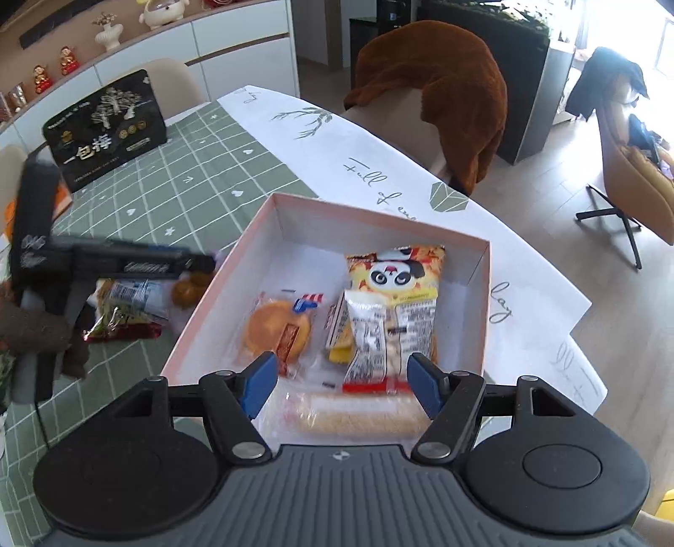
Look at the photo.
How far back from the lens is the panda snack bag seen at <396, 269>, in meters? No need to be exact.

0.25 meters.

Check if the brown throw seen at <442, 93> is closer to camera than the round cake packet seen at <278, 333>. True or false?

False.

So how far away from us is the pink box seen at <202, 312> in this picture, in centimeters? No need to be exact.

21 centimeters.

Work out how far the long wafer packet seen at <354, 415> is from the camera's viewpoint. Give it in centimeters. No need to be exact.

21 centimeters.

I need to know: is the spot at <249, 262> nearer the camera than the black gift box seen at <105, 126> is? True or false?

True.

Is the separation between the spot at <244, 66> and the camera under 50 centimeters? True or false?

False.

